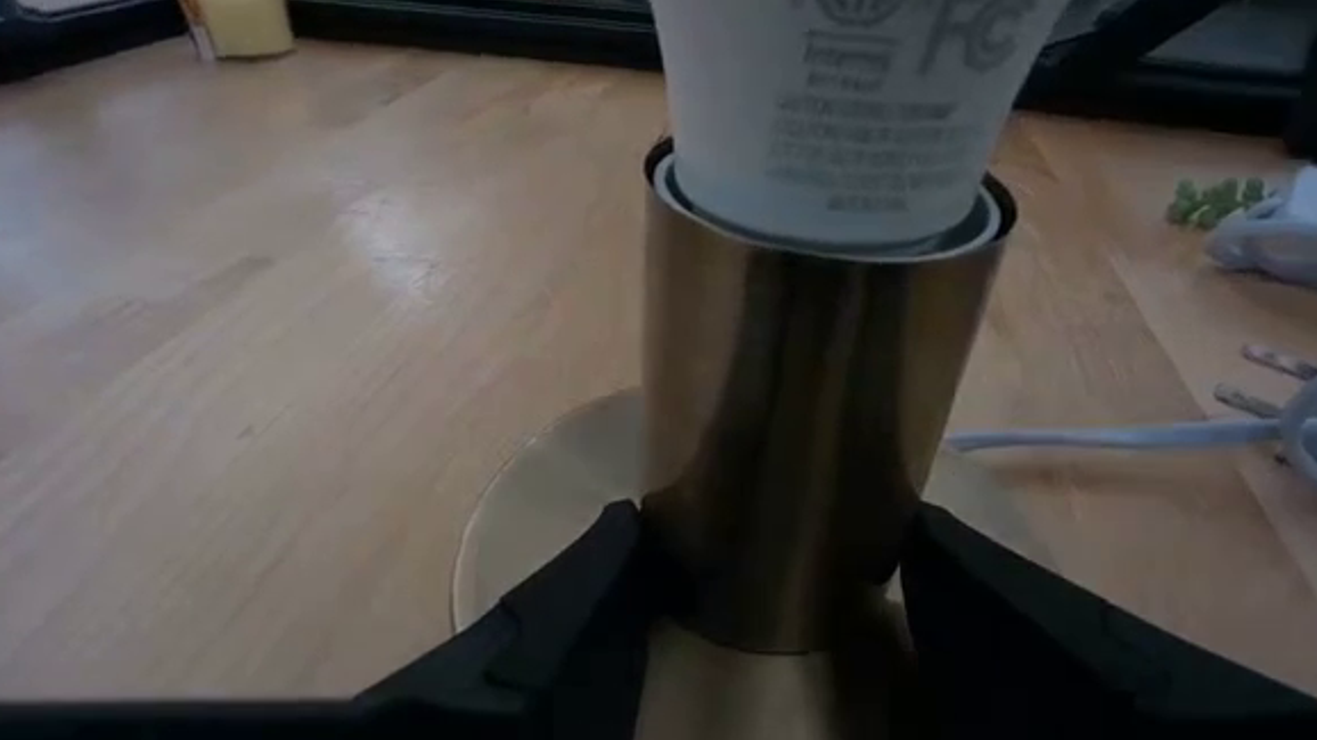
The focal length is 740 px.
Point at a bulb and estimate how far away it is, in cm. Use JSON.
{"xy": [844, 94], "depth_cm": 5.8}
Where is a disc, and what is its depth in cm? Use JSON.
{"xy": [575, 470], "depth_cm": 14.2}
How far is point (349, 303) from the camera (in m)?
0.202
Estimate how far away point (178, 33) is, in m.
0.403
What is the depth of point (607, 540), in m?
0.091
